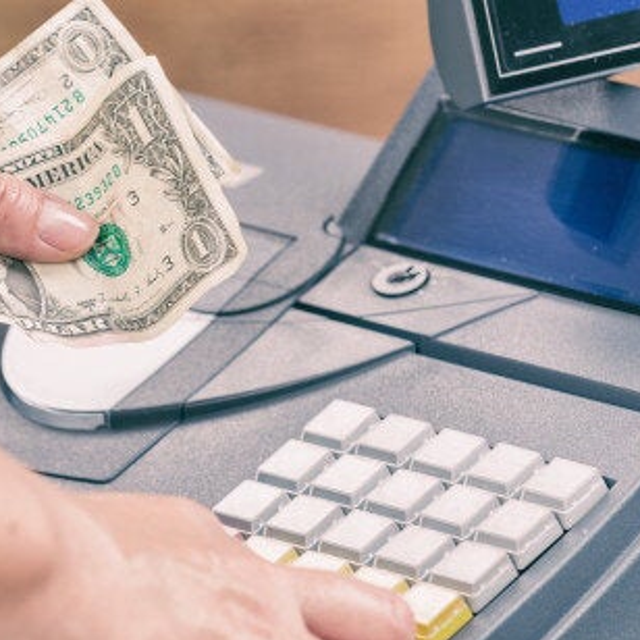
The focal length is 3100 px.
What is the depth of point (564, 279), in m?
0.869
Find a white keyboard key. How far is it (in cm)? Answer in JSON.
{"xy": [474, 572], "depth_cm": 76.3}
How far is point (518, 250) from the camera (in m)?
0.881
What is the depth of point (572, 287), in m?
0.866
